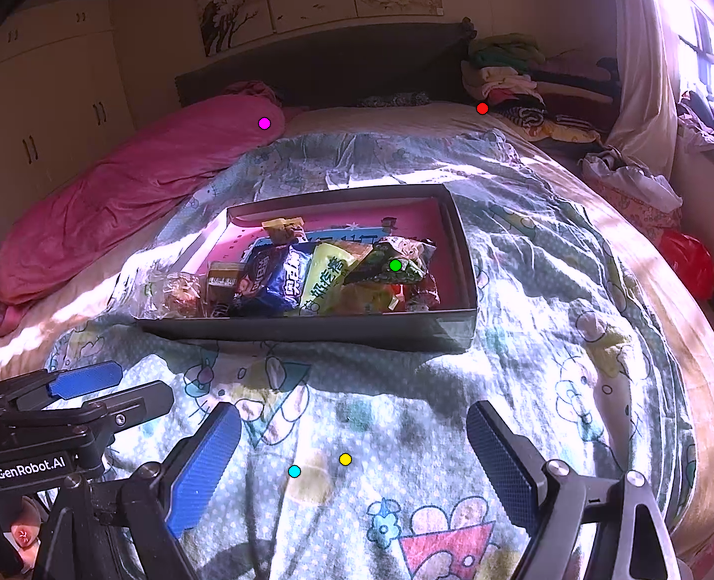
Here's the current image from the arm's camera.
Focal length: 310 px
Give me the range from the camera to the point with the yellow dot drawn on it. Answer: The point with the yellow dot drawn on it sits about 0.163 m away.
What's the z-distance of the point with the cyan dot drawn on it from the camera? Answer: The point with the cyan dot drawn on it sits about 0.159 m away.
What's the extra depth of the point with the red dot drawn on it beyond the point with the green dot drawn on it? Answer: It's 1.187 m farther away.
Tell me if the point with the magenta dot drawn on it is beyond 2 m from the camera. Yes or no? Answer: no
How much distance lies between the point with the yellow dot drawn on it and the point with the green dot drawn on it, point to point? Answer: The distance is about 0.125 m.
